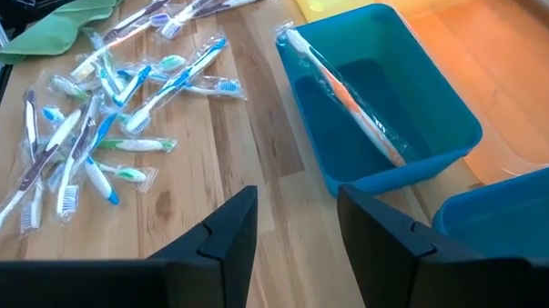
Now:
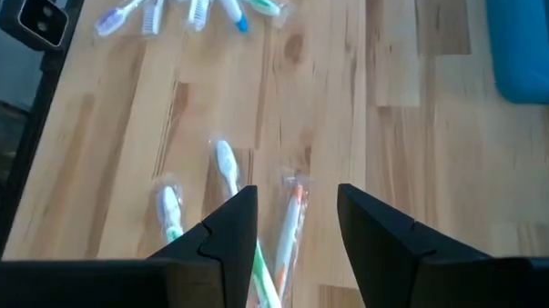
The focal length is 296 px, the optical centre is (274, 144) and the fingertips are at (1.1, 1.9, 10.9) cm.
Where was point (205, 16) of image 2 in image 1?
[74, 204]
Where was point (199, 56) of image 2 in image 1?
[78, 238]
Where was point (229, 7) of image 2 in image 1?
[100, 185]
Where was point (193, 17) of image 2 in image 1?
[61, 210]
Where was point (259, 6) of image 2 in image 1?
[127, 178]
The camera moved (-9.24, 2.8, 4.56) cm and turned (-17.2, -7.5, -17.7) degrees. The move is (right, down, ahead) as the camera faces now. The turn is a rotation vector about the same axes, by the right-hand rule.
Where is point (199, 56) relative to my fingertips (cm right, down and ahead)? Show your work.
In image 1: (78, 238)
Lens distortion: small
Corrected for the turn = (78, 238) rotated by (17.2, 7.5, 17.7) degrees = (128, 92)
Parallax in x = 128 - 199 = -71 px
Pixels from centre = 128 - 274 = -146 px
Depth = (focal length * move right - pixels from centre * move ahead) / parallax = (296 * (-9.24) - (-146) * 4.56) / (-71) = (-2735.04 - (-665.76)) / (-71) = -2069.28 / (-71) = 29.1 cm
Right of the camera = (x - centre x) * depth / focal length = (199 - 274) * 29.1 / 296 = -7.4 cm
Down from the camera = (y - centre y) * depth / focal length = (56 - 144) * 29.1 / 296 = -8.7 cm
From the fingertips = (right, down, depth) - fingertips = (-7.4, -8.7, 29.1) - (1.1, 1.9, 10.9) = (-8.5, -10.6, 18.2) cm
Between the fingers? no
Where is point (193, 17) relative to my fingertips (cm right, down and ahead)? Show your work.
In image 1: (61, 210)
Lens distortion: small
Corrected for the turn = (61, 210) rotated by (17.2, 7.5, 17.7) degrees = (117, 62)
Parallax in x = 117 - 193 = -76 px
Pixels from centre = 117 - 274 = -157 px
Depth = (focal length * move right - pixels from centre * move ahead) / parallax = (296 * (-9.24) - (-157) * 4.56) / (-76) = (-2735.04 - (-715.92)) / (-76) = -2019.12 / (-76) = 26.6 cm
Right of the camera = (x - centre x) * depth / focal length = (193 - 274) * 26.6 / 296 = -7.3 cm
Down from the camera = (y - centre y) * depth / focal length = (17 - 144) * 26.6 / 296 = -11.4 cm
From the fingertips = (right, down, depth) - fingertips = (-7.3, -11.4, 26.6) - (1.1, 1.9, 10.9) = (-8.4, -13.3, 15.7) cm
Between the fingers? no
